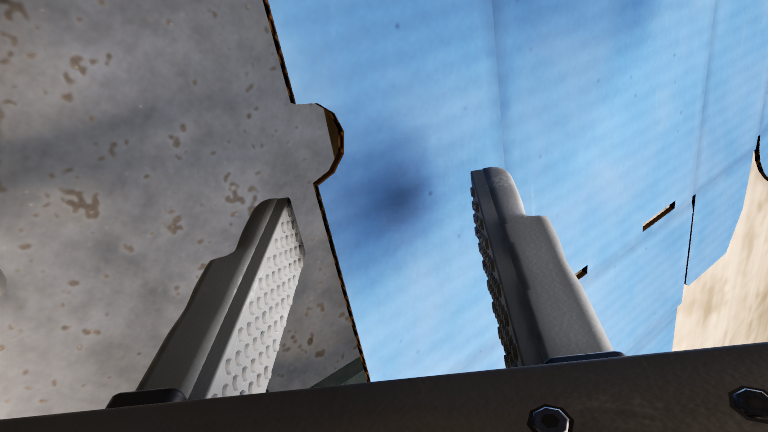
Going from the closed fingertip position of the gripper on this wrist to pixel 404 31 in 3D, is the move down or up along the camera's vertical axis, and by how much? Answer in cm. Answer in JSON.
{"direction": "up", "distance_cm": 4.7}

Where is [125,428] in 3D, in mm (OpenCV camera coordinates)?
(-33, 27, 66)

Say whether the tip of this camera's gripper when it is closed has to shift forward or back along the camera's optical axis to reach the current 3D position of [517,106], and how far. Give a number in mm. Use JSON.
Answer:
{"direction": "forward", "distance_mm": 19}

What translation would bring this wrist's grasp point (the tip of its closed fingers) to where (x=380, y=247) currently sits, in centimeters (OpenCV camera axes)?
(-0.1, 1.0, 0.2)

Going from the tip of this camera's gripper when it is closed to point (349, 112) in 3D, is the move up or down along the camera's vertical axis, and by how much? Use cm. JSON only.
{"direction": "up", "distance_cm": 2.6}

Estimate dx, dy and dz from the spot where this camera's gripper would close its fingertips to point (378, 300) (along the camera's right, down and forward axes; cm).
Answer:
(-0.2, 2.7, 0.8)

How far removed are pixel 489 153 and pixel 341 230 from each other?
58 millimetres

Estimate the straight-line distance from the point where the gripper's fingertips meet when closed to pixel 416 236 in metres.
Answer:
0.016

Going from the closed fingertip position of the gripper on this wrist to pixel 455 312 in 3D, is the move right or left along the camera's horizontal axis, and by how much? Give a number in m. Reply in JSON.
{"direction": "right", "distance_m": 0.025}

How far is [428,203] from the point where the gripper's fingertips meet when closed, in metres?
0.016

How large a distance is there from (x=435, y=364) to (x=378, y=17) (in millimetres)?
118

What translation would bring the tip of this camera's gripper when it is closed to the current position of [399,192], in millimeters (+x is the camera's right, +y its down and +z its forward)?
(4, -6, 0)

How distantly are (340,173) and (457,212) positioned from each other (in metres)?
0.048

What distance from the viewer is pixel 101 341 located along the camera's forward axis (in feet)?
2.956

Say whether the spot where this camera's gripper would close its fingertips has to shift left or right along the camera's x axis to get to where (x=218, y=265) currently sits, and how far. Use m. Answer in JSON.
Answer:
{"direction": "left", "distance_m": 0.039}

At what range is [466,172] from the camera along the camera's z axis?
0.167 meters

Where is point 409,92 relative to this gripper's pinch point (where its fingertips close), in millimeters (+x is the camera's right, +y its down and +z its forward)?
(7, -33, -9)

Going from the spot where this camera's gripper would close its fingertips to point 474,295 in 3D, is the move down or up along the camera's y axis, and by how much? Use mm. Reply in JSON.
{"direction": "down", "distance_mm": 29}

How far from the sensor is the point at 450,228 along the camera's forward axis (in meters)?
0.170

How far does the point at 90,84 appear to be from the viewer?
77.7 cm
